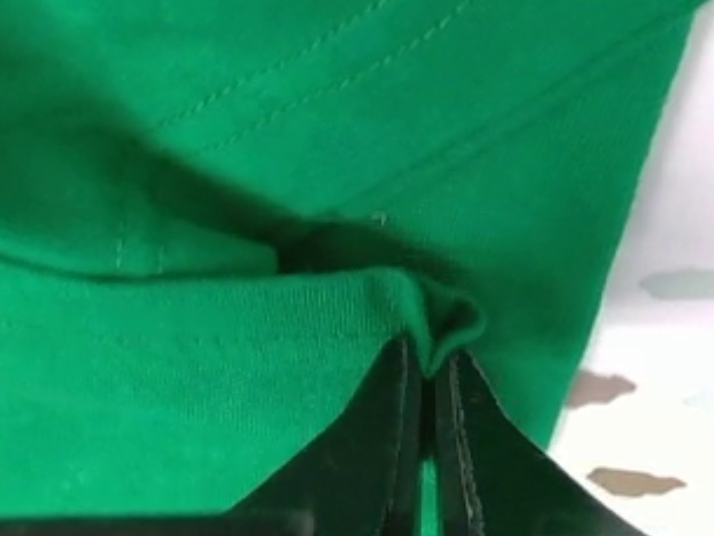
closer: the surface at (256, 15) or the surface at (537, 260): surface at (256, 15)
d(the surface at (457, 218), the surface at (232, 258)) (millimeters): 35
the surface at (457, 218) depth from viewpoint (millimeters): 135
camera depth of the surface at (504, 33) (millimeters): 108
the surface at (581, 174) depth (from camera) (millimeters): 124
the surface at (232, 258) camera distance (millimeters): 141
